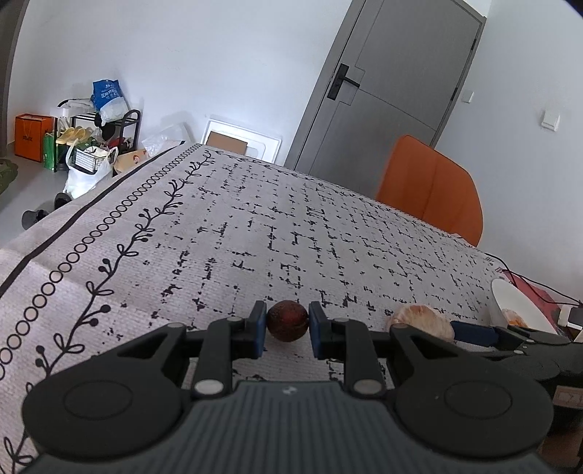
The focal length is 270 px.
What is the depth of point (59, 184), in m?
1.247
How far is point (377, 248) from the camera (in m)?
0.308
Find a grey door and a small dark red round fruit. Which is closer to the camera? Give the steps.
Grey door: pixel (394, 84), depth: about 134.5 cm
Small dark red round fruit: pixel (288, 321), depth: about 13.3 cm
Comparison: 13.3 < 134.5
Answer: small dark red round fruit
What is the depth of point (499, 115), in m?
0.980
